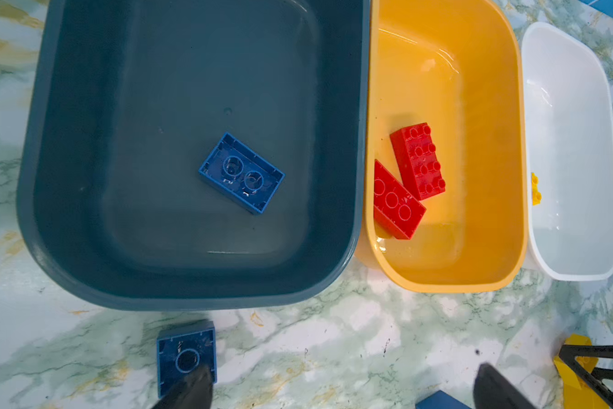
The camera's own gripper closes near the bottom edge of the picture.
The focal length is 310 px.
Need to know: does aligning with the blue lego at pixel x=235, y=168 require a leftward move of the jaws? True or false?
True
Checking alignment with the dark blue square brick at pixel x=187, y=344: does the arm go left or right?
left
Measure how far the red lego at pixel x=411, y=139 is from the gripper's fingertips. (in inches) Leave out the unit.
8.5
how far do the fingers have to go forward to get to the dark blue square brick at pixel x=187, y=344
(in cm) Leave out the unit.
7.2
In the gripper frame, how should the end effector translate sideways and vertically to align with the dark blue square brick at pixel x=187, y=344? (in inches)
3.7 left and 2.7 down
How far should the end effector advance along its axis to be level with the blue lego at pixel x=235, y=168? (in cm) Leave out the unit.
14.2
